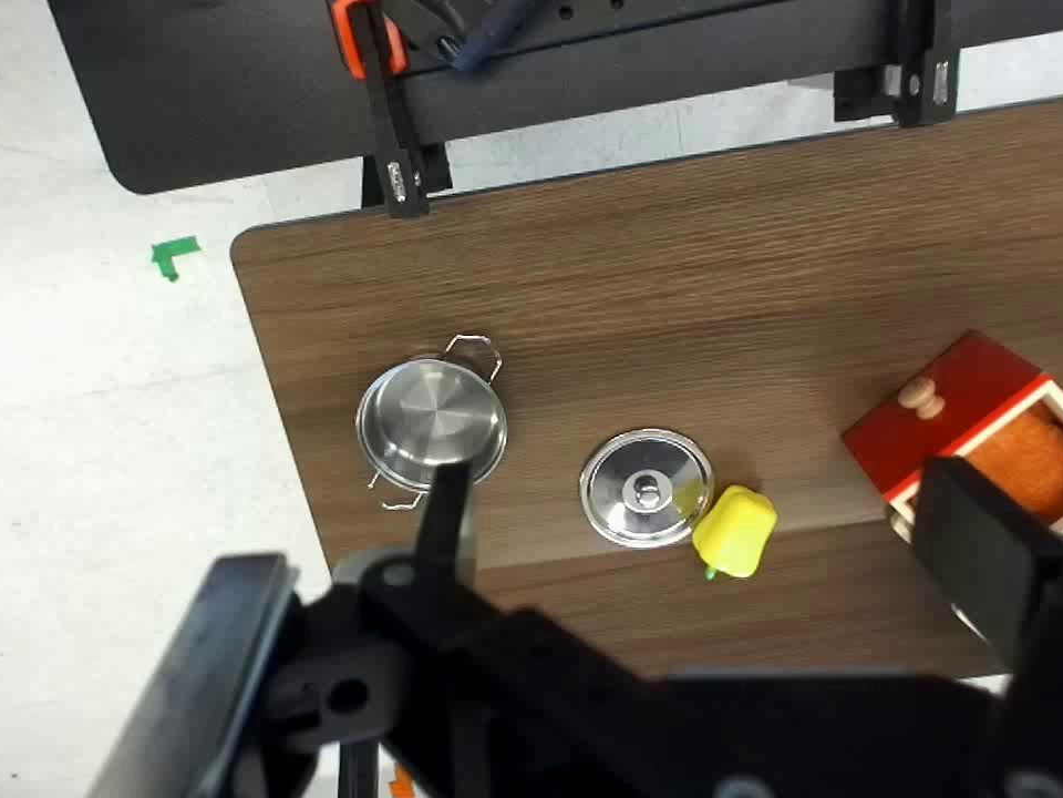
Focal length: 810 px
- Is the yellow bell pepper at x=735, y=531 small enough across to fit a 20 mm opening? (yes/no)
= no
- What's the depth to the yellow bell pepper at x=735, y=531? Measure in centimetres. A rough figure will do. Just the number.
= 58
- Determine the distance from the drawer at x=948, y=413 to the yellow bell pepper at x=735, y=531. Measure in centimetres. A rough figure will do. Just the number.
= 16
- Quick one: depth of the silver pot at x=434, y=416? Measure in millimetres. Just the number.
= 571
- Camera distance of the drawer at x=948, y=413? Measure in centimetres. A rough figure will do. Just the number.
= 52
